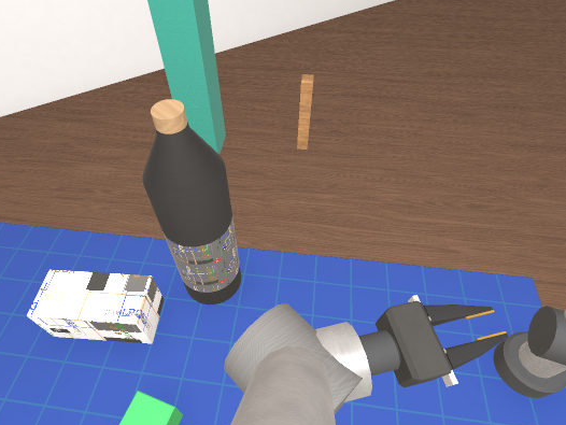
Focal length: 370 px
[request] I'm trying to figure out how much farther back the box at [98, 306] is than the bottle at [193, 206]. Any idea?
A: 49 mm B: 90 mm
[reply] B
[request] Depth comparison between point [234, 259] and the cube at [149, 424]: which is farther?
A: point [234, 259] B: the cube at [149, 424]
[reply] A
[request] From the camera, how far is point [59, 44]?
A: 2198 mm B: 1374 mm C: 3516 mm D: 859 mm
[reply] A
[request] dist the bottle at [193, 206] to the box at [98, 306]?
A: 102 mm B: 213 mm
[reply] B
